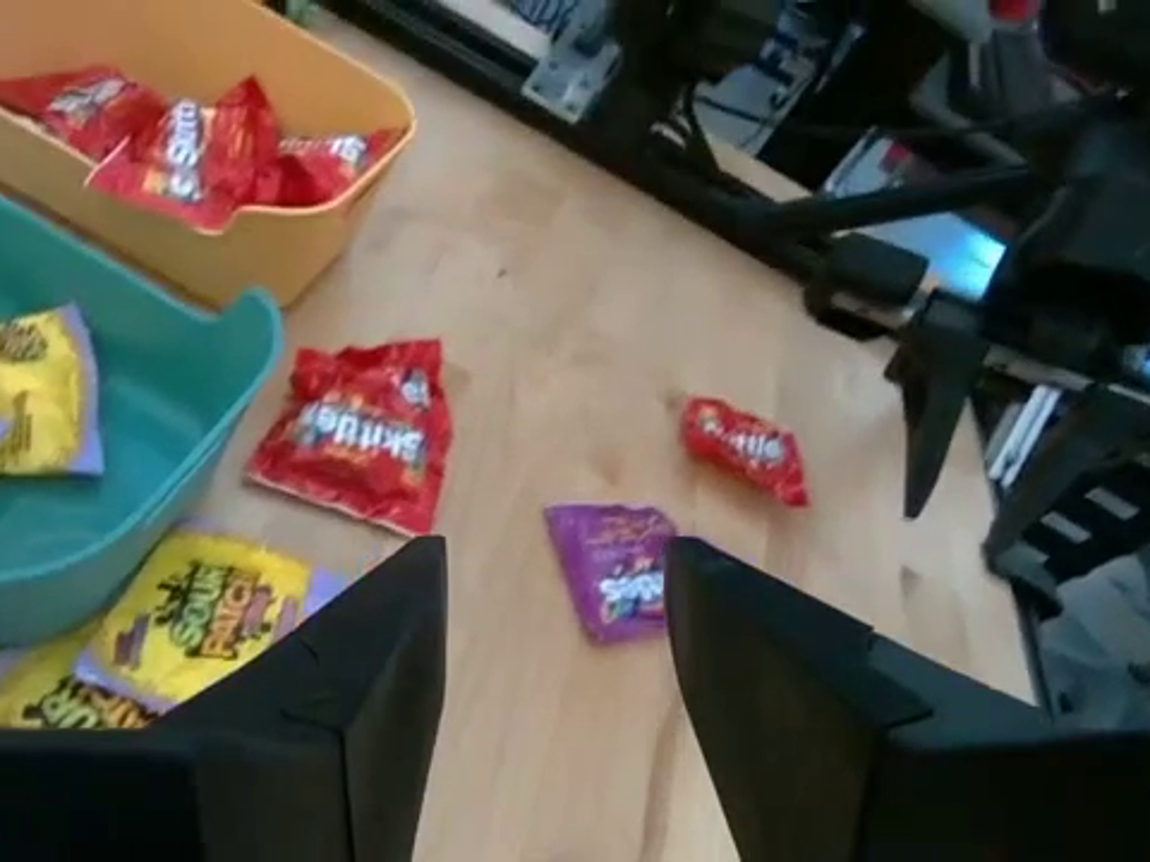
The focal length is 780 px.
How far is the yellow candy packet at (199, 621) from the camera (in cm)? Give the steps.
Actual span ≈ 7.0 cm
Endpoints: (141, 702), (256, 545)
Span in the image = sqrt((256 - 141)^2 + (702 - 545)^2) = 195 px
Depth = focal length * actual span / span in the image = 780 * 7.0 / 195 = 28.0 cm
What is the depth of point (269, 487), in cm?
32.8
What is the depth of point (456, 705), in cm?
30.4
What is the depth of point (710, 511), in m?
0.43
